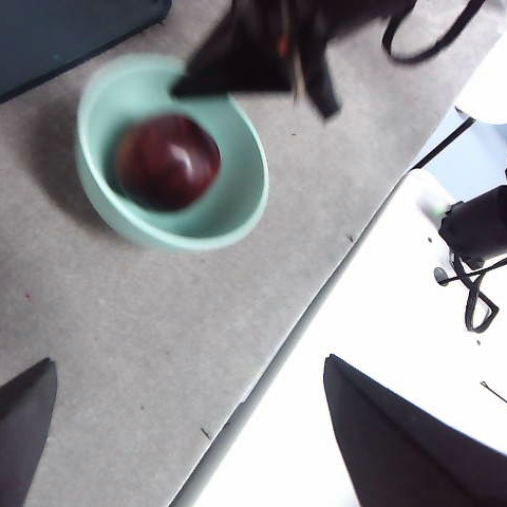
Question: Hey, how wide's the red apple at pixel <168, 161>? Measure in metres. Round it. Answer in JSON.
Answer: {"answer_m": 0.06}

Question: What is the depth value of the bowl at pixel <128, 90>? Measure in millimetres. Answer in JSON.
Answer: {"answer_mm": 313}

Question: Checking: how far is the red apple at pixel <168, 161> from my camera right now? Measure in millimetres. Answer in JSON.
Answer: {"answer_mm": 288}

